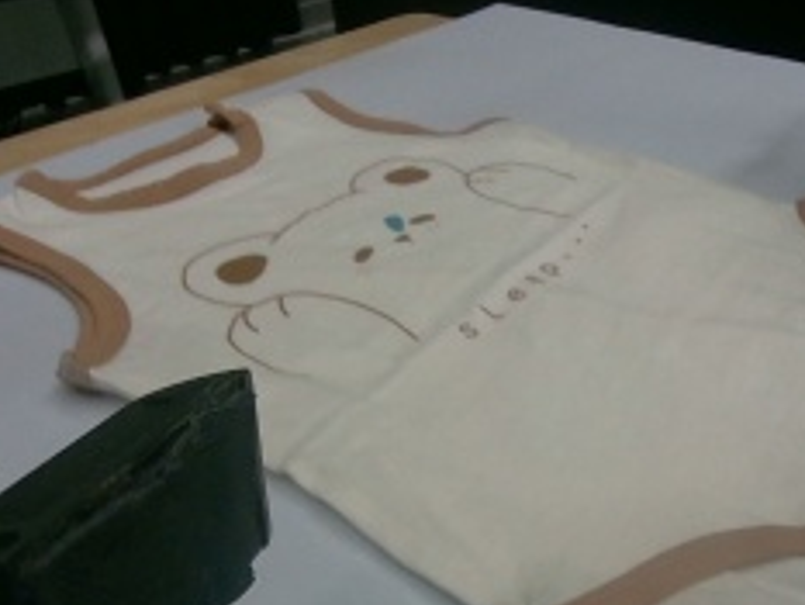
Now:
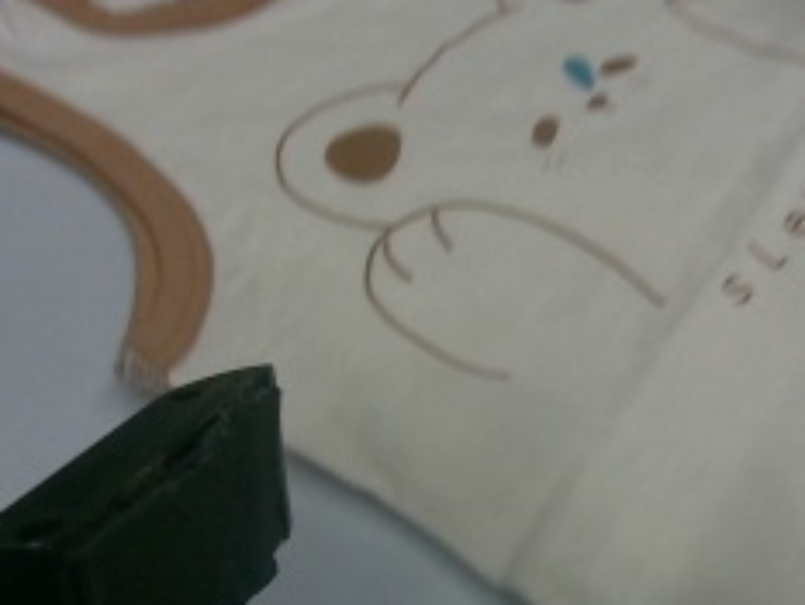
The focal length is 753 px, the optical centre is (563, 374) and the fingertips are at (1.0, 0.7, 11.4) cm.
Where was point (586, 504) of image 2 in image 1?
[339, 429]
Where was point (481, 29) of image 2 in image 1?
[335, 202]
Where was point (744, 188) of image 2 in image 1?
[486, 279]
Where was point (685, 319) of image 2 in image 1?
[429, 345]
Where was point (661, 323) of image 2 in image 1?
[414, 348]
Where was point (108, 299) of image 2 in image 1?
[58, 346]
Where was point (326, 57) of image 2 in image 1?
[227, 220]
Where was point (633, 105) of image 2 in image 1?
[426, 239]
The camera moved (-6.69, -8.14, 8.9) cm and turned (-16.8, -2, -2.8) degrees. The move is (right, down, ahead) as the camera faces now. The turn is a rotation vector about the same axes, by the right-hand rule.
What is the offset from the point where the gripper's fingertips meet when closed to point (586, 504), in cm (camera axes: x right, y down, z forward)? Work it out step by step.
Match in image 1: (339, 429)
Lens distortion: small
With the camera's turn undone = (339, 429) rotated by (16.8, 2, 2.8) degrees = (366, 195)
Disparity in y = 195 − 504 = -309 px
Pixels from centre = 195 − 374 = -179 px
Depth = (focal length × move down − pixels from centre × move ahead) ÷ disparity = (753 × (-8.14) − (-179) × 8.9) ÷ (-309) = (-6129.42 − (-1593.1)) ÷ (-309) = -4536.32 ÷ (-309) = 14.7 cm
Right of the camera = (x − centre x) × depth ÷ focal length = (586 − 563) × 14.7 ÷ 753 = 0.4 cm
Down from the camera = (y − centre y) × depth ÷ focal length = (504 − 374) × 14.7 ÷ 753 = 2.5 cm
Offset = (right, down, depth) − fingertips = (0.4, 2.5, 14.7) − (1.0, 0.7, 11.4) = (-0.6, 1.8, 3.3) cm
Would closing now pinch that exact spot? no
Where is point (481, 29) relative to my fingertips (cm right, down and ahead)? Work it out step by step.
Match in image 1: (335, 202)
Lens distortion: small
With the camera's turn undone = (335, 202) rotated by (16.8, 2, 2.8) degrees = (353, -64)
Disparity in x = 353 − 481 = -128 px
Pixels from centre = 353 − 563 = -210 px
Depth = (focal length × move right − pixels from centre × move ahead) ÷ disparity = (753 × (-6.69) − (-210) × 8.9) ÷ (-128) = (-5037.57 − (-1869)) ÷ (-128) = -3168.57 ÷ (-128) = 24.8 cm
Right of the camera = (x − centre x) × depth ÷ focal length = (481 − 563) × 24.8 ÷ 753 = -2.7 cm
Down from the camera = (y − centre y) × depth ÷ focal length = (29 − 374) × 24.8 ÷ 753 = -11.4 cm
Offset = (right, down, depth) − fingertips = (-2.7, -11.4, 24.8) − (1.0, 0.7, 11.4) = (-3.7, -12.1, 13.4) cm
Would closing now pinch that exact spot? no
